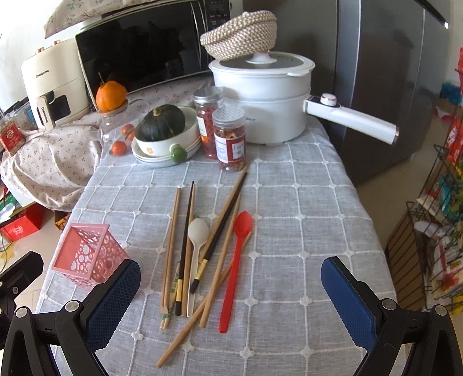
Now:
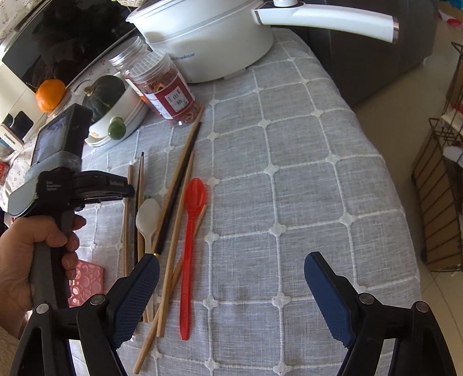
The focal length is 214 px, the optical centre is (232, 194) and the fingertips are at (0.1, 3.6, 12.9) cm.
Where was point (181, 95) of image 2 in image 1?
[242, 148]
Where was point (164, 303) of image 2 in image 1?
[211, 300]
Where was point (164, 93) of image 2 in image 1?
[233, 142]
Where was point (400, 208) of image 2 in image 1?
[382, 251]
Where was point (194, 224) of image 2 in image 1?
[241, 243]
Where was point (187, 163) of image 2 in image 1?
[236, 200]
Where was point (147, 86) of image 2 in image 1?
[222, 131]
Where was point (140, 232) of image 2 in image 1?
[192, 241]
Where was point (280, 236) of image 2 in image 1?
[306, 259]
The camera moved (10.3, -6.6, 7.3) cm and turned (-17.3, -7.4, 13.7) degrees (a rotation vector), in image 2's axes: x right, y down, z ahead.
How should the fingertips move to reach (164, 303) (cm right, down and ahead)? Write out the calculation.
In image 1: (211, 300)
Lens distortion: too large to triangulate
Depth by eye ≈ 20.8 cm
Right of the camera ≈ -7.6 cm
Down from the camera ≈ 12.2 cm
Offset = (right, down, depth) - fingertips = (-7.6, 12.2, 20.8) - (0.1, 3.6, 12.9) = (-7.7, 8.6, 7.9) cm
Between the fingers? no
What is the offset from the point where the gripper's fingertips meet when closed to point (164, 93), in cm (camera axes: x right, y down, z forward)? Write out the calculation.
In image 1: (233, 142)
Lens distortion: too large to triangulate
Depth by eye ≈ 25.6 cm
Right of the camera ≈ -9.2 cm
Down from the camera ≈ -13.7 cm
Offset = (right, down, depth) - fingertips = (-9.2, -13.7, 25.6) - (0.1, 3.6, 12.9) = (-9.3, -17.3, 12.7) cm
Between the fingers? no
